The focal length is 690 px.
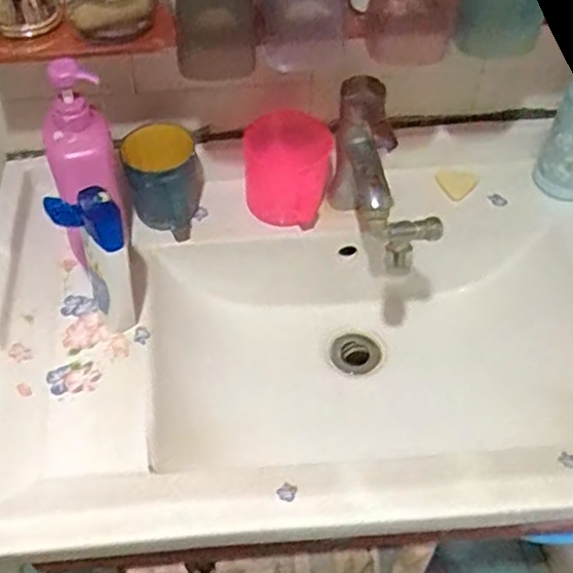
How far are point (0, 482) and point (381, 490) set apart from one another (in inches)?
12.94

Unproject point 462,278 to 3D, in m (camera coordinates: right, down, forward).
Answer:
(0.212, -0.010, 0.863)

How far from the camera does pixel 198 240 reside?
0.792 metres

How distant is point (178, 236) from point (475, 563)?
0.897 metres

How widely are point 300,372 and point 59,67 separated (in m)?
0.440

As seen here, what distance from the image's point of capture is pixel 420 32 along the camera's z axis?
0.621 m

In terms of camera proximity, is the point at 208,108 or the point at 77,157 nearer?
the point at 77,157

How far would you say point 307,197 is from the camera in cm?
76.8

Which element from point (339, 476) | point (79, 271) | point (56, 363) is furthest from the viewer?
point (79, 271)

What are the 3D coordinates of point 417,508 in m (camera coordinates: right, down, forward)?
(0.105, 0.180, 0.576)

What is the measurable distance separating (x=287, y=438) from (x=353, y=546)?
140mm

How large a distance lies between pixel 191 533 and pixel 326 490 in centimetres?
11.7

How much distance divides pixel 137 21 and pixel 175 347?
375mm

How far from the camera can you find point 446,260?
0.861 meters

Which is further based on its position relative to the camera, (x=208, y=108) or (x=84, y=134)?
(x=208, y=108)

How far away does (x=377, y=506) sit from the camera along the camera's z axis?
1.881ft

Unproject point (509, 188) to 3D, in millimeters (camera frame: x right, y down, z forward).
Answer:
(262, -116, 841)

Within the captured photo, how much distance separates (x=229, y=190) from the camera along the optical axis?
2.701 ft

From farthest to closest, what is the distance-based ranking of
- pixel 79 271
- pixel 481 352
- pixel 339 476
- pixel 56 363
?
1. pixel 481 352
2. pixel 79 271
3. pixel 56 363
4. pixel 339 476

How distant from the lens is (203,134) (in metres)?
0.817

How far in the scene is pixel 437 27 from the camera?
0.616 m

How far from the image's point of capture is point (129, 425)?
634 millimetres

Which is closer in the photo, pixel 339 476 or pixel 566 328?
pixel 339 476
